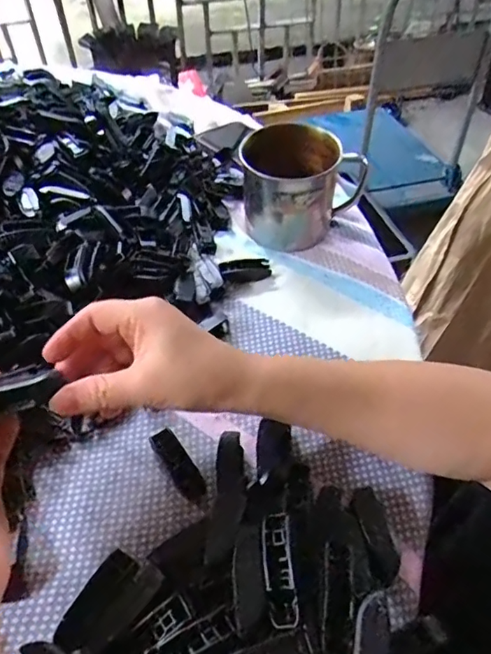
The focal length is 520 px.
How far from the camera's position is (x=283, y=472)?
0.328 m

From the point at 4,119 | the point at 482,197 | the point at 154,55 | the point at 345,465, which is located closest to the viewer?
the point at 345,465

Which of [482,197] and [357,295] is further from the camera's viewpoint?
[482,197]

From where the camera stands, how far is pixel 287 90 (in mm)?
2626

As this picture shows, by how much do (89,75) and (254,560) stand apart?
0.764m

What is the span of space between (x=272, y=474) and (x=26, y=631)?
0.165 m

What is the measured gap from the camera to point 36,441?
37.3 centimetres

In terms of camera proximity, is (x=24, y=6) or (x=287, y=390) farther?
(x=24, y=6)

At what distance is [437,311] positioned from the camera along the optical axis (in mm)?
1115

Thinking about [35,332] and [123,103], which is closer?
[35,332]

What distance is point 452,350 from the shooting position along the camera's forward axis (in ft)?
3.692

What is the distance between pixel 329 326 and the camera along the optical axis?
450 millimetres

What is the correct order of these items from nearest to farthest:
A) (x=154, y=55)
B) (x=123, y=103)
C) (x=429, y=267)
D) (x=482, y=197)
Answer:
(x=123, y=103) → (x=482, y=197) → (x=429, y=267) → (x=154, y=55)

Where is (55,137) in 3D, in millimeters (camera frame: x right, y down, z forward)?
(-197, -196, 540)

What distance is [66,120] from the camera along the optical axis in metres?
0.566

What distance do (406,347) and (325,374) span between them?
0.138 meters

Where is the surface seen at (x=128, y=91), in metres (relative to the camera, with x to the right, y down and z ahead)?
(-0.168, -0.338, 0.746)

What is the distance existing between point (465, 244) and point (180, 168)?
66.2cm

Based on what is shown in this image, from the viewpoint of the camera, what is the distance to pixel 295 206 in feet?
1.576

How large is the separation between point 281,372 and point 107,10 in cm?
256.3

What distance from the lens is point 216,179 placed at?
59.7 cm

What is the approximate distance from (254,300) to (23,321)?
0.634 feet

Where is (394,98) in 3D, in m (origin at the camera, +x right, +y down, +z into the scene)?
(0.744, -1.143, 2.607)
